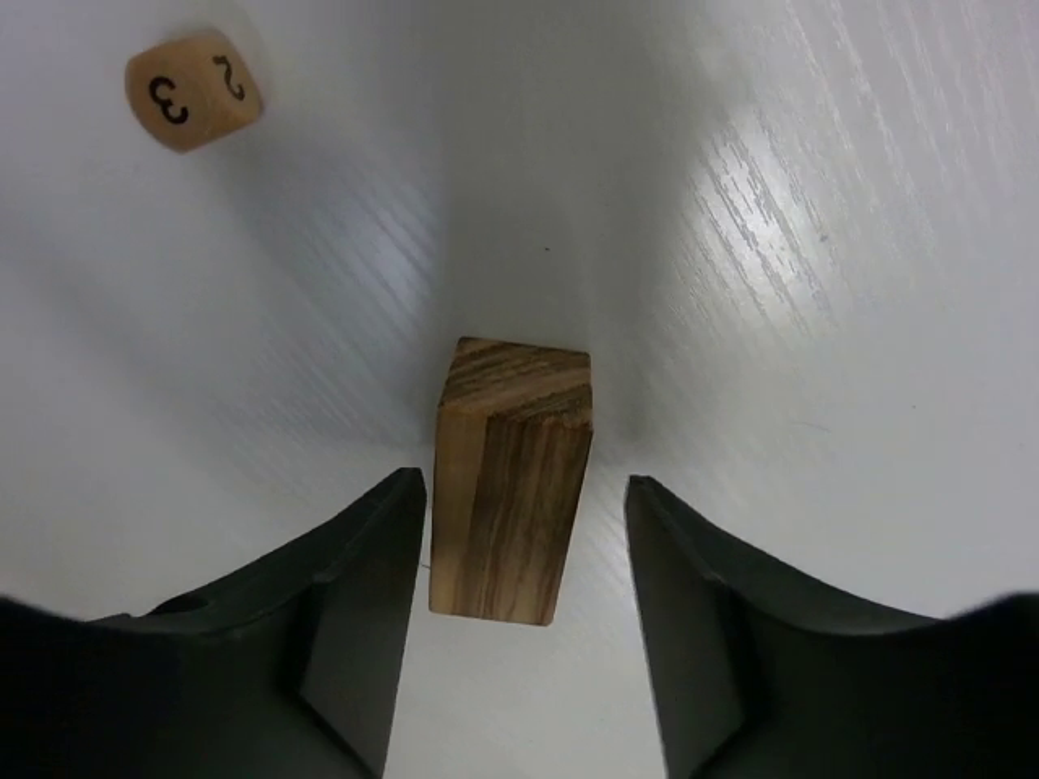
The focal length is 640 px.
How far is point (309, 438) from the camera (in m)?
0.16
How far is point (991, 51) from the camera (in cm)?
10.6
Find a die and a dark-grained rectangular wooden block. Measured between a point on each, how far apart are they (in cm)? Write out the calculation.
Die: pixel (192, 93), depth ≈ 10.3 cm
Dark-grained rectangular wooden block: pixel (513, 417), depth ≈ 11.8 cm
Offset across the image ≈ 7.5 cm
Depth offset = 11.8 - 10.3 = 1.5 cm
Straight-line distance = √(offset across the image² + depth offset²) = √(7.5² + 1.5²) = 7.6 cm
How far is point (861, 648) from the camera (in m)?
0.05
